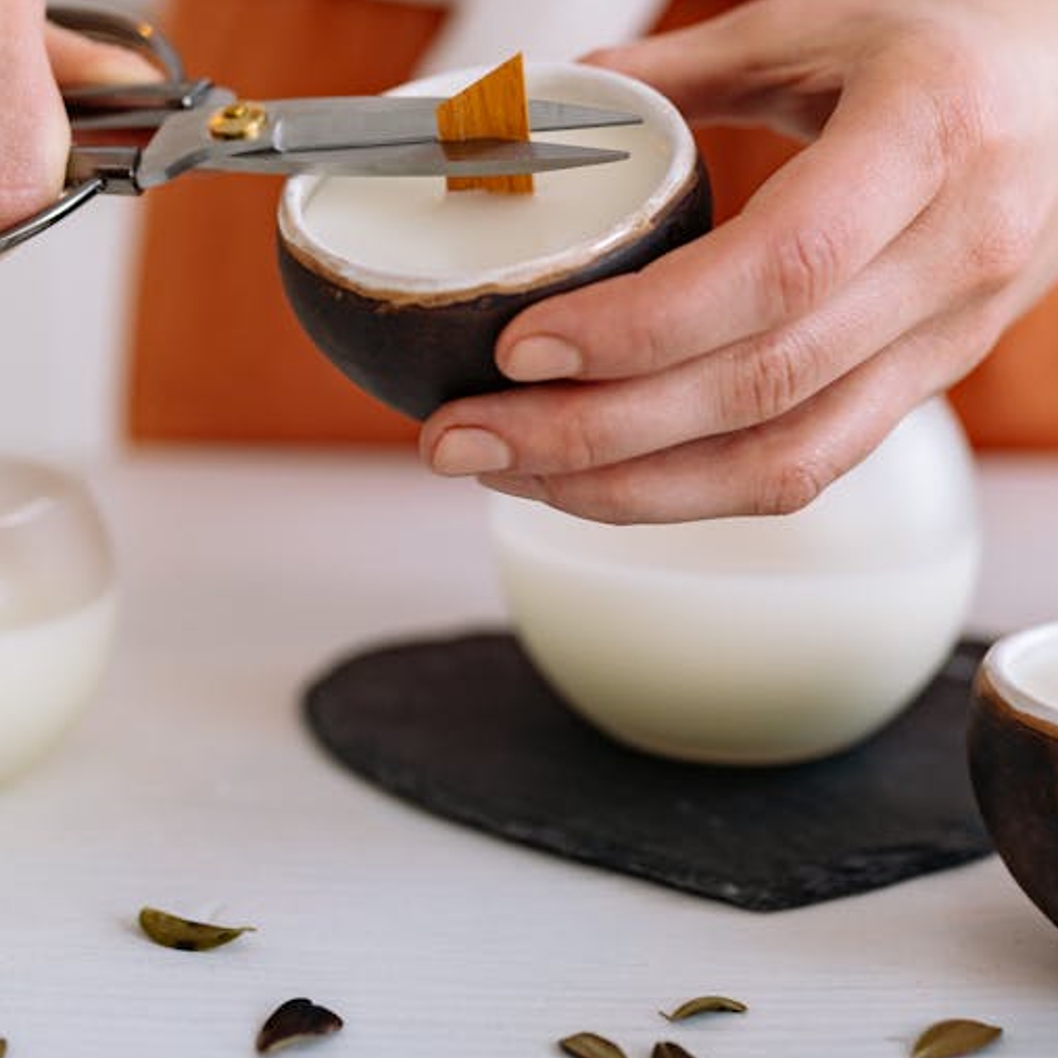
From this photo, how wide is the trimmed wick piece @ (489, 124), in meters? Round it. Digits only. 0.02
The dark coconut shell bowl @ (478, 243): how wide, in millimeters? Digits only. 98
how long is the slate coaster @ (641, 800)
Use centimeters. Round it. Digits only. 17
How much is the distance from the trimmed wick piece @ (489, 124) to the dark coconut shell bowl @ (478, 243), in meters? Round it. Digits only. 0.03
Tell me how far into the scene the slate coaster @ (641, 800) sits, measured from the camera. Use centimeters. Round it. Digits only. 91
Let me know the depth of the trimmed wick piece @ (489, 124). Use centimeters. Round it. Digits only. 83
